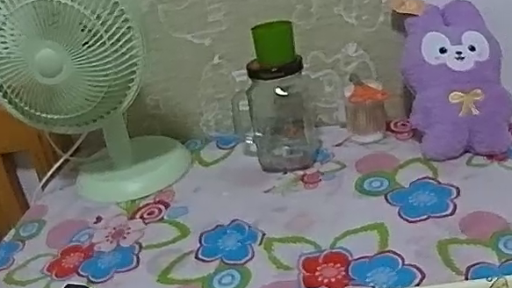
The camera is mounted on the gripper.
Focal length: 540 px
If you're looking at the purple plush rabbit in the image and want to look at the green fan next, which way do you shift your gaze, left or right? left
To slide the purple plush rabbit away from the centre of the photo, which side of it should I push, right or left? left
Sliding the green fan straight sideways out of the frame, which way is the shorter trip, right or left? left
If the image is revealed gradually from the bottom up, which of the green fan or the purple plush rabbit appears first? the purple plush rabbit
